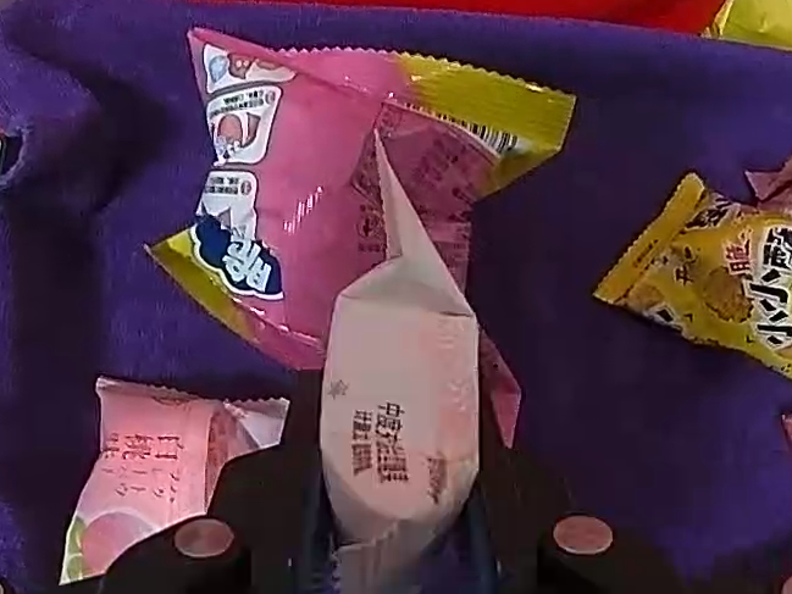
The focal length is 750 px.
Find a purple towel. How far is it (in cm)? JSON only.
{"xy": [57, 138], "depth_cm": 17.4}
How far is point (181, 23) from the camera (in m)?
0.214
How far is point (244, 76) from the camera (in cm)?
18.0
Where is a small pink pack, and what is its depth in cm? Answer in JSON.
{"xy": [143, 479], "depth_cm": 15.2}
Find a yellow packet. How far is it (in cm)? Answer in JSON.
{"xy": [748, 303], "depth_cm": 21.2}
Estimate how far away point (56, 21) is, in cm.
19.7
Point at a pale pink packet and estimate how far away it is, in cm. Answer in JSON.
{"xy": [397, 431], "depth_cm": 9.1}
